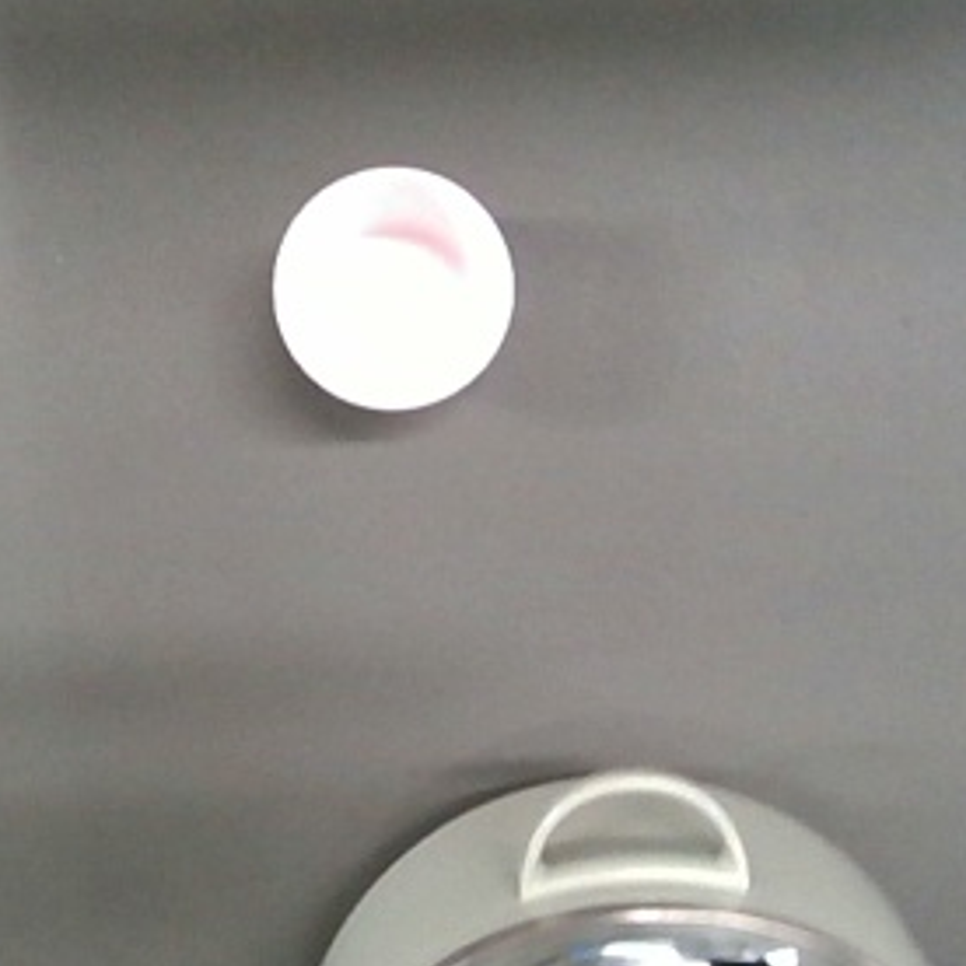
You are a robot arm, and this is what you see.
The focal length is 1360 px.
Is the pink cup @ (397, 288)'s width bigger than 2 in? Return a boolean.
True

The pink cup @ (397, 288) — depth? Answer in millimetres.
509

